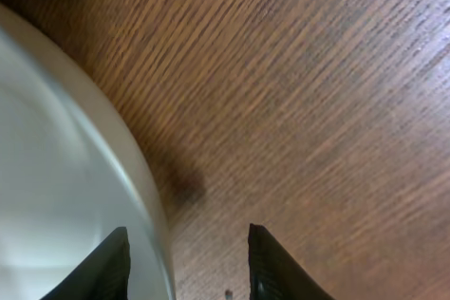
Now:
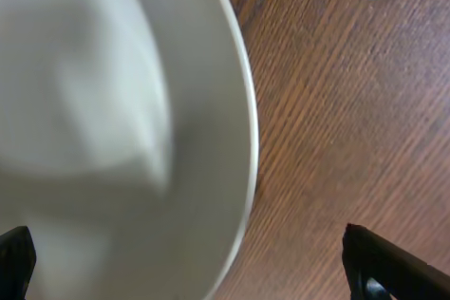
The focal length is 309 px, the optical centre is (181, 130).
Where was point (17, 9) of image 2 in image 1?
out of view
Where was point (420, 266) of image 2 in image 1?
on the gripper
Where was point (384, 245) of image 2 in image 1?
on the gripper
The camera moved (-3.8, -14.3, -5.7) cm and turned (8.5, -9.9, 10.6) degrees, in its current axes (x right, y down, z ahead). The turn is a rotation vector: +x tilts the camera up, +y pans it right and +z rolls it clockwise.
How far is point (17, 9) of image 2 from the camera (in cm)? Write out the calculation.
In image 1: out of view, so can't triangulate
Depth: about 14.6 cm
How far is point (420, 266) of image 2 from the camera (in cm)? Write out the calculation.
In image 1: it moves with the camera, so can't triangulate
Depth: about 6.8 cm
